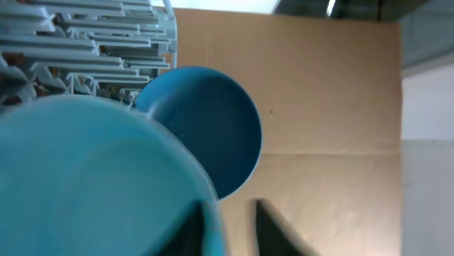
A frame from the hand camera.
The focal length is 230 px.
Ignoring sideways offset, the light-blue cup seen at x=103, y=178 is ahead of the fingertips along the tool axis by 2.6cm.
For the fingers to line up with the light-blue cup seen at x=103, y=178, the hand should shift 6.5cm to the left.
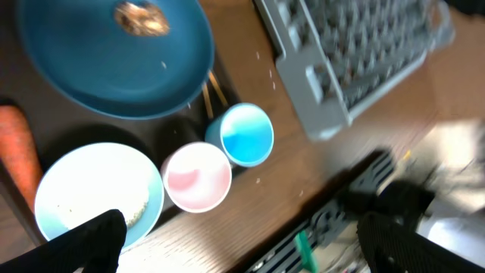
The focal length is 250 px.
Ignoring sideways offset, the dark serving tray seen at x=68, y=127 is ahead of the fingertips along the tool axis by 19.1cm.
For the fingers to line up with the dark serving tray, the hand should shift 20.6cm to the left.
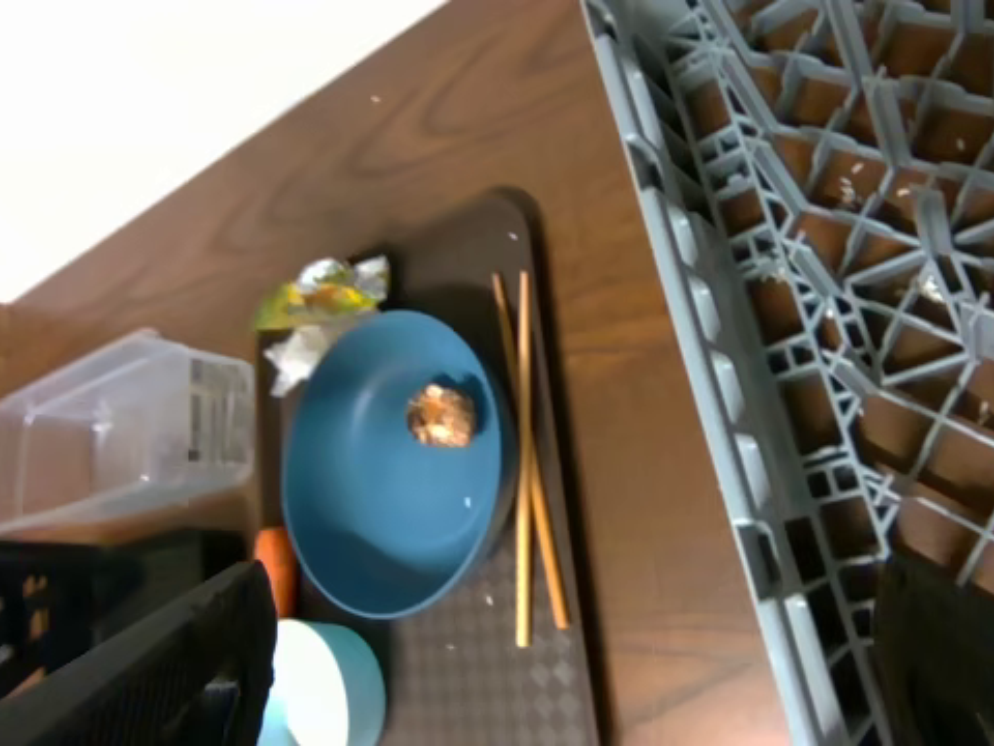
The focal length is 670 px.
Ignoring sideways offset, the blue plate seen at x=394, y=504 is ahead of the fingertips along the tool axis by 33.6cm.
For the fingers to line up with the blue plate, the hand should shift 13.9cm to the left.
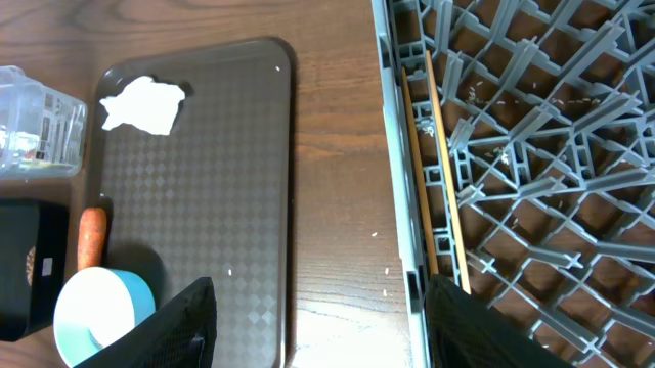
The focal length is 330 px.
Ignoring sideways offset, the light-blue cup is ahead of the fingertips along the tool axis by 24.1cm.
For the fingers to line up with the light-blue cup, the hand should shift 27.7cm to the left.
